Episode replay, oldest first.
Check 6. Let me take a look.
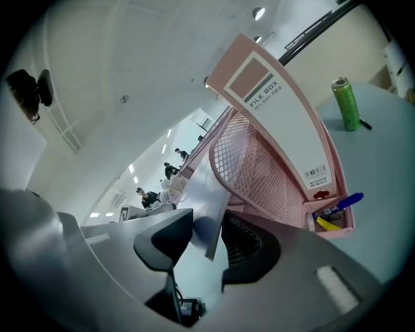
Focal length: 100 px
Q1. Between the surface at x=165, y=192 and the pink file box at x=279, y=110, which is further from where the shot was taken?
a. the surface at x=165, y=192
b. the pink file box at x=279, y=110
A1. a. the surface at x=165, y=192

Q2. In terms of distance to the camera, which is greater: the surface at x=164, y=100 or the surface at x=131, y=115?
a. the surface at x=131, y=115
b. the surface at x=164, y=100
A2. b. the surface at x=164, y=100

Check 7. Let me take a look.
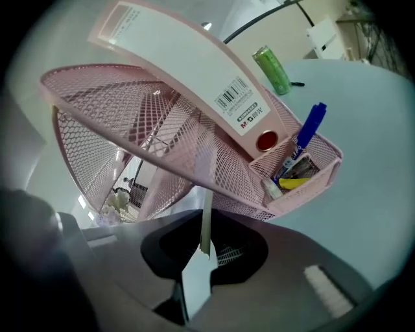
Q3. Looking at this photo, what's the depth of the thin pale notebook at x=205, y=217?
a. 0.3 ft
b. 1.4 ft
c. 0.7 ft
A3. a. 0.3 ft

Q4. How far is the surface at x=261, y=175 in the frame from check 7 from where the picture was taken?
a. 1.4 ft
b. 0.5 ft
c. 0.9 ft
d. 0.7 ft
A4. b. 0.5 ft

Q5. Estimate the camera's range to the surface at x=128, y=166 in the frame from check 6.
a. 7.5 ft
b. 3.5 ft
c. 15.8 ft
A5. a. 7.5 ft

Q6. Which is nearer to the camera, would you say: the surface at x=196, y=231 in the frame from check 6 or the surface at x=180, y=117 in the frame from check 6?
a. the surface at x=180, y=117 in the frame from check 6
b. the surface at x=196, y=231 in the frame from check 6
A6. b. the surface at x=196, y=231 in the frame from check 6

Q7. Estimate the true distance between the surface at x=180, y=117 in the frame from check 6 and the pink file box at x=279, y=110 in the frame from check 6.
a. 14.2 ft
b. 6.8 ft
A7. a. 14.2 ft

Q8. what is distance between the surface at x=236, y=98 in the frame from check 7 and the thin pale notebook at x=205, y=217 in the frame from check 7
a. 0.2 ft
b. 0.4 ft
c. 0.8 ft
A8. b. 0.4 ft

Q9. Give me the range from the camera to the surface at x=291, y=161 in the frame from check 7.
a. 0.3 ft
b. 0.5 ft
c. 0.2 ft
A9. a. 0.3 ft

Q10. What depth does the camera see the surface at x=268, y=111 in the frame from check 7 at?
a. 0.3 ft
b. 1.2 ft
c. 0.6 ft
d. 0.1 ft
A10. a. 0.3 ft

